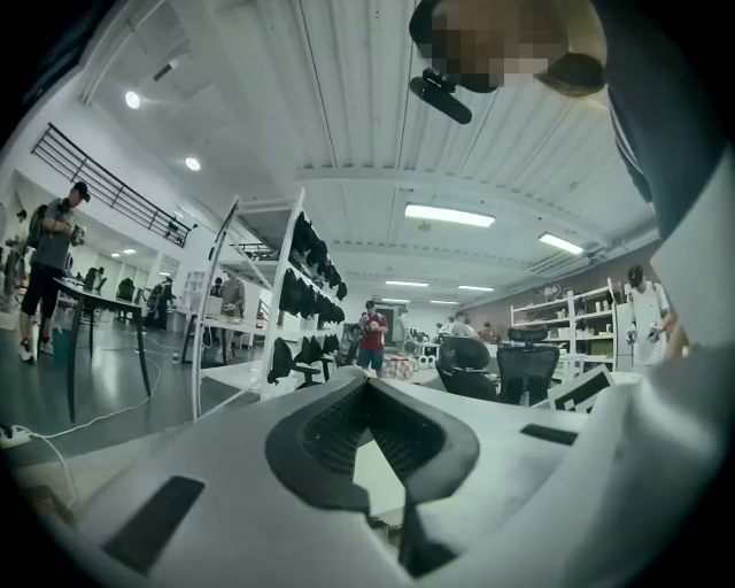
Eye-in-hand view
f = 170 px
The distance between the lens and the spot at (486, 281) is 185.6 in.
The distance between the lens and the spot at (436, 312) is 209.7 in.
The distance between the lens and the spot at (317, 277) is 81.5 in.
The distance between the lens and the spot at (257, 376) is 44.4 in.
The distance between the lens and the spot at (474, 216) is 76.6 in.
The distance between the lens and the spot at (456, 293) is 202.5 in.
